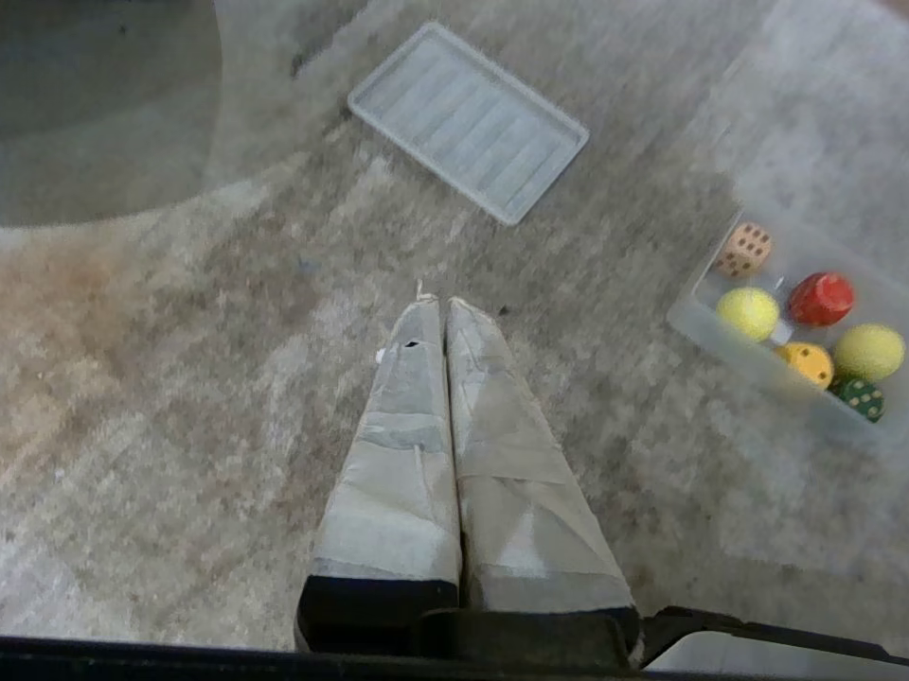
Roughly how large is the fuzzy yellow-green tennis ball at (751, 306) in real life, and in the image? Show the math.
Real size: about 5.4 cm
Opposite edges: (736, 329), (762, 290)
Size in the image = sqrt((762 - 736)^2 + (329 - 290)^2) = 47 px
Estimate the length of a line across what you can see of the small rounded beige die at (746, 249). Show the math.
Real size: about 6.5 cm
Opposite edges: (729, 276), (761, 227)
Size in the image = sqrt((761 - 729)^2 + (276 - 227)^2) = 59 px
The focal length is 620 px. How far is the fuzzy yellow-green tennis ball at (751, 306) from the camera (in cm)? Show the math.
Depth = focal length * real size / size in the image = 620 * 5.4 / 47 = 71.2 cm
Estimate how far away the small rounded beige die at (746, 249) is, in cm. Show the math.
Depth = focal length * real size / size in the image = 620 * 6.5 / 59 = 68.3 cm
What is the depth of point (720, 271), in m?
0.757
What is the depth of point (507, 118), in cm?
80.1
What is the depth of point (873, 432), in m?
0.659
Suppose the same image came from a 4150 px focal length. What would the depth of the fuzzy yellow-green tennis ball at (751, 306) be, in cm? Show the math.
Depth = focal length * real size / size in the image = 4150 * 5.4 / 47 = 476.8 cm
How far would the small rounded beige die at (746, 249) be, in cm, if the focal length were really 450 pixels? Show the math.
Depth = focal length * real size / size in the image = 450 * 6.5 / 59 = 49.6 cm
